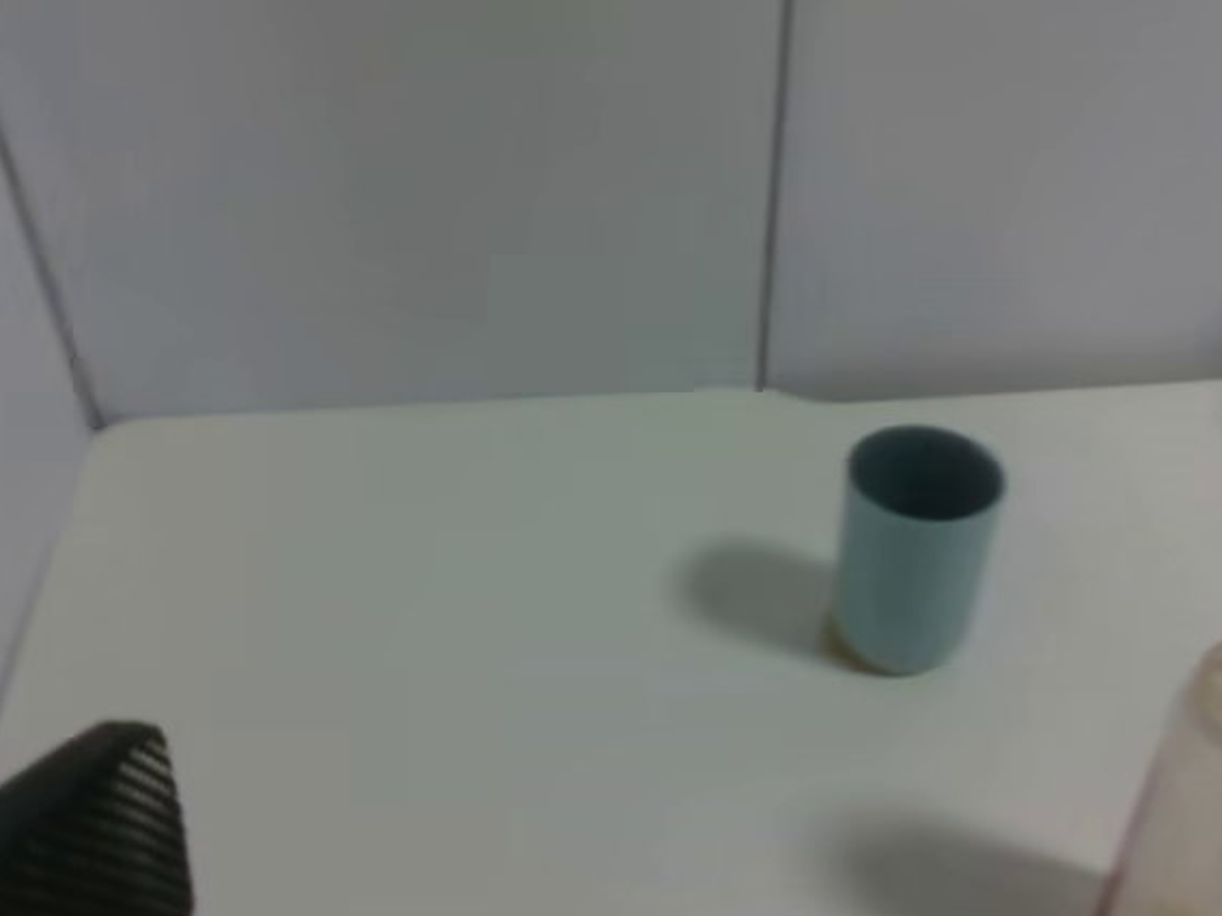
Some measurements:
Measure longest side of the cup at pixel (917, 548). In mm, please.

approx. 111 mm

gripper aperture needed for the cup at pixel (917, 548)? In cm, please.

approx. 6.0 cm

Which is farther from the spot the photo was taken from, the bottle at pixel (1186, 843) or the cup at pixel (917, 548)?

the cup

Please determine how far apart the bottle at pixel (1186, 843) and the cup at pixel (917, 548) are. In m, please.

approx. 0.158 m

